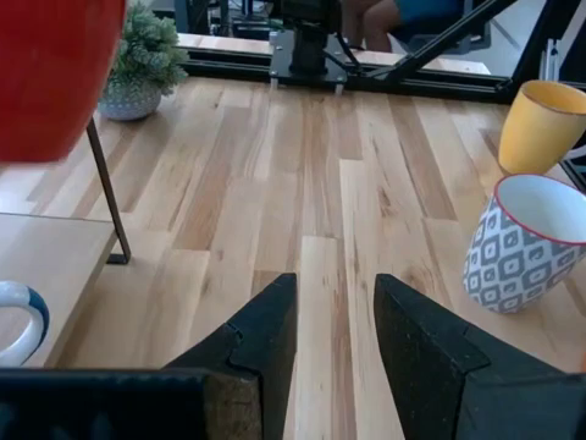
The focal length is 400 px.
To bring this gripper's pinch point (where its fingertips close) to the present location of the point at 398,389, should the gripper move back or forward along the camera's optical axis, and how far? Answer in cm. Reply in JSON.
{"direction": "back", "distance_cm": 2.3}

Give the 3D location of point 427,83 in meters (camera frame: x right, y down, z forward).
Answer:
(0.229, -0.231, 0.665)

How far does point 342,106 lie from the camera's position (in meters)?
0.621

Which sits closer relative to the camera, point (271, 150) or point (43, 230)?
point (43, 230)

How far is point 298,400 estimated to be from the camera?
287 mm

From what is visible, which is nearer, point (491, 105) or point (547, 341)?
point (547, 341)

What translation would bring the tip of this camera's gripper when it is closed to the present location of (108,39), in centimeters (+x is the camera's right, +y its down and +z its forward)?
(-9.6, -10.0, 6.8)

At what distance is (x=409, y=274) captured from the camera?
38.1 cm

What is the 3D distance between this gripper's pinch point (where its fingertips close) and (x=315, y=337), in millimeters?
230

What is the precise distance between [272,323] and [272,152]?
17.95 inches

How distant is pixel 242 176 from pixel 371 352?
0.841 feet

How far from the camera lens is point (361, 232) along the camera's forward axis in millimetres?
420

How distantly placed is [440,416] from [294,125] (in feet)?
1.745

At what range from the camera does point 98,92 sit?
0.188m

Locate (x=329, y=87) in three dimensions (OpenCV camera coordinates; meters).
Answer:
(0.060, -0.219, 0.654)

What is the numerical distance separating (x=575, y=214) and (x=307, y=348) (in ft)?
0.812

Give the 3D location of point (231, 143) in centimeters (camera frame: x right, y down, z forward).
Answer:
(-8.1, -10.0, 52.5)

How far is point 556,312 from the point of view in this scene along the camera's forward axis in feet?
1.173

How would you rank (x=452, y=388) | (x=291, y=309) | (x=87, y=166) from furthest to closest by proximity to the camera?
1. (x=87, y=166)
2. (x=291, y=309)
3. (x=452, y=388)

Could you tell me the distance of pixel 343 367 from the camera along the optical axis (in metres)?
0.308

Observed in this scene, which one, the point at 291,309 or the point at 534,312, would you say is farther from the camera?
the point at 534,312

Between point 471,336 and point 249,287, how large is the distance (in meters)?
0.301

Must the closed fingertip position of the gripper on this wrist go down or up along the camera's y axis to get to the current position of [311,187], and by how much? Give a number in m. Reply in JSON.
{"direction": "up", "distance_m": 0.058}

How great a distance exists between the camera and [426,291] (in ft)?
1.204

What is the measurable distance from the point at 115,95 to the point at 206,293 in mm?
291

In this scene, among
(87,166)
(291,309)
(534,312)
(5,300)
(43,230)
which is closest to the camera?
(291,309)

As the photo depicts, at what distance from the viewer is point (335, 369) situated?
12.05 inches
